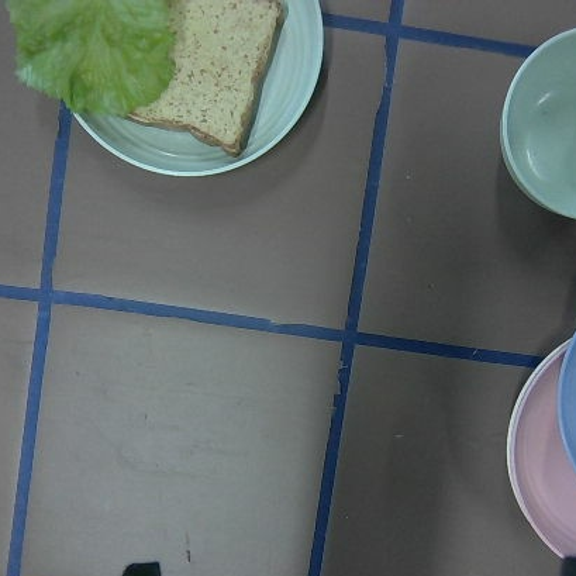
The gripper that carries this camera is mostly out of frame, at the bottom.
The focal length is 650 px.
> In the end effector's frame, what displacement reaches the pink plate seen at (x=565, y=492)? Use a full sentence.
The gripper should go 19.7 cm to the right, 10.4 cm down and 35.7 cm forward.
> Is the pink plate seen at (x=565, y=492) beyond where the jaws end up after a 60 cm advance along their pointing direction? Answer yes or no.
no
